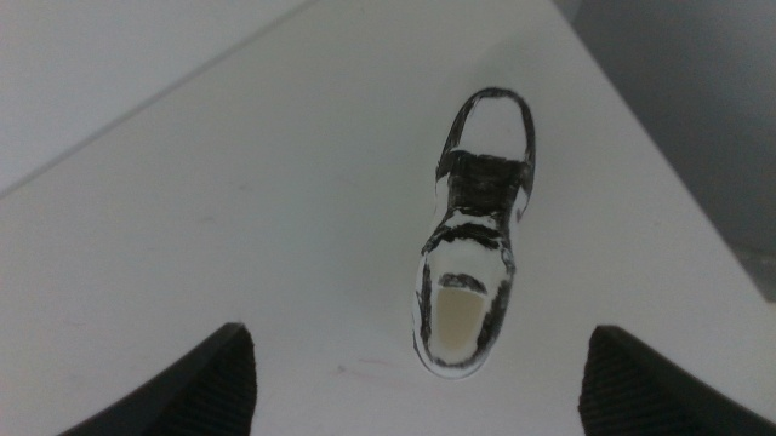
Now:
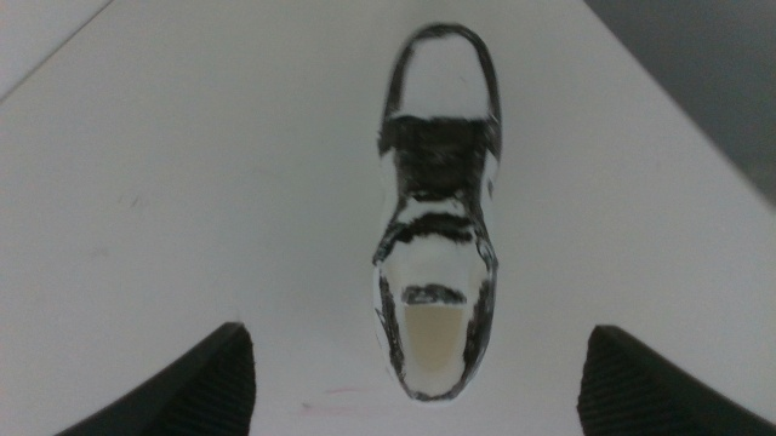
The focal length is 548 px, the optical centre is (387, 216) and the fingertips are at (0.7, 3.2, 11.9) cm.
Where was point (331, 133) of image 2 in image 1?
[400, 156]
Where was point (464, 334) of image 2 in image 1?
[481, 322]
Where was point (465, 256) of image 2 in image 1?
[491, 259]
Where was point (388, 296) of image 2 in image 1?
[428, 281]
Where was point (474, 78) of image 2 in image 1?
[517, 130]
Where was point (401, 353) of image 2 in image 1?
[430, 328]
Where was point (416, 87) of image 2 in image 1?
[472, 131]
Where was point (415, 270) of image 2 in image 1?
[452, 262]
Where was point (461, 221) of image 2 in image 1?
[492, 232]
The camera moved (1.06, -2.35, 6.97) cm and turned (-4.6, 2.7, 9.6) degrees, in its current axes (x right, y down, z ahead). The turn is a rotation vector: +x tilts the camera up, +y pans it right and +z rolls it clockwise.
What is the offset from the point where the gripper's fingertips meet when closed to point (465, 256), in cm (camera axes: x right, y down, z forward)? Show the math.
Same point in image 1: (491, 259)
Lens distortion: small
Corrected for the turn = (491, 259) rotated by (4.6, -2.7, -9.6) degrees = (466, 199)
Disparity in y = 199 - 256 = -57 px
Pixels from centre = 199 - 216 = -17 px
Depth = (focal length × move down - pixels from centre × move ahead) / disparity = (548 × (-2.35) - (-17) × 6.97) / (-57) = (-1287.8 - (-118.49)) / (-57) = -1169.31 / (-57) = 20.5 cm
Right of the camera = (x - centre x) × depth / focal length = (465 - 387) × 20.5 / 548 = 2.9 cm
Down from the camera = (y - centre y) × depth / focal length = (256 - 216) × 20.5 / 548 = 1.5 cm
Offset = (right, down, depth) - fingertips = (2.9, 1.5, 20.5) - (0.7, 3.2, 11.9) = (2.2, -1.7, 8.6) cm
Between the fingers? no
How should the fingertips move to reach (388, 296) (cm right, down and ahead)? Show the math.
Same point in image 1: (428, 281)
Lens distortion: small
Corrected for the turn = (428, 281) rotated by (4.6, -2.7, -9.6) degrees = (409, 231)
Disparity in y = 231 - 296 = -65 px
Pixels from centre = 231 - 216 = 15 px
Depth = (focal length × move down - pixels from centre × move ahead) / disparity = (548 × (-2.35) - 15 × 6.97) / (-65) = (-1287.8 - 104.55) / (-65) = -1392.35 / (-65) = 21.4 cm
Right of the camera = (x - centre x) × depth / focal length = (388 - 387) × 21.4 / 548 = 0.0 cm
Down from the camera = (y - centre y) × depth / focal length = (296 - 216) × 21.4 / 548 = 3.1 cm
Offset = (right, down, depth) - fingertips = (0.0, 3.1, 21.4) - (0.7, 3.2, 11.9) = (-0.7, -0.1, 9.5) cm
Between the fingers? no
